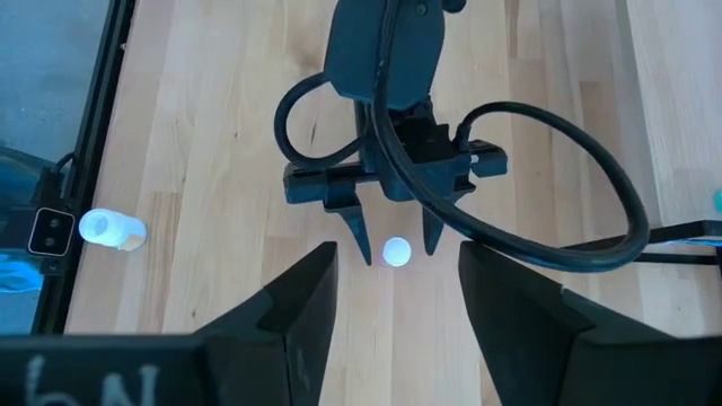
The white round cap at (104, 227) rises 0.064 metres from the table.
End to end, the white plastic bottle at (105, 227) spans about 0.063 metres.
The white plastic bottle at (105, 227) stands 0.064 metres high.
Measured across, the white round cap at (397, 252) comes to 0.027 metres.
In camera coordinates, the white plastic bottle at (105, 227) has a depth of 0.331 metres.
